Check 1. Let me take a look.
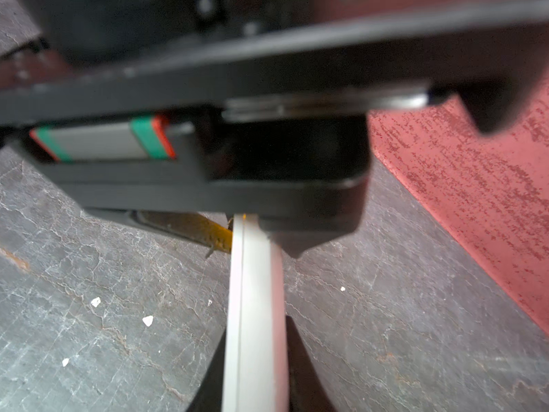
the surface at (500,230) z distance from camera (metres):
0.473
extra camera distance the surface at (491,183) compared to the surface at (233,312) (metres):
0.377
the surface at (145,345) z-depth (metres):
0.205
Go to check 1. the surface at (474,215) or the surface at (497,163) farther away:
surface at (474,215)
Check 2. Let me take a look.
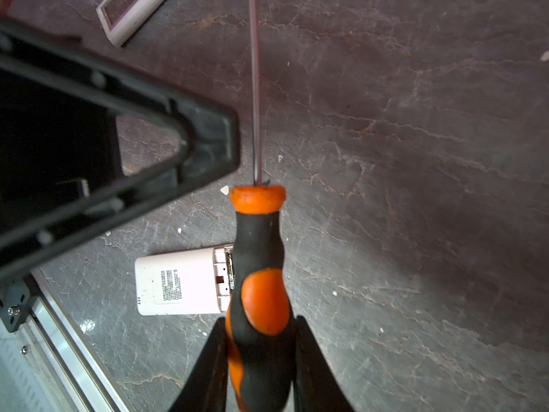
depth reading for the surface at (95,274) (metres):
0.260
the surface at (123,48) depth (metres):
0.265
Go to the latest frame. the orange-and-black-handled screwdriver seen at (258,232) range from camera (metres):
0.075
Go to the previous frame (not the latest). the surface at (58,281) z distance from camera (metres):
0.192
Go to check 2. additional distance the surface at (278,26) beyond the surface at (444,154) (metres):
0.038
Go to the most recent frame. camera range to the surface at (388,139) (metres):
0.183
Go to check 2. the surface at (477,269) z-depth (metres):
0.166
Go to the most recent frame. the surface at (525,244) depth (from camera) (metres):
0.160
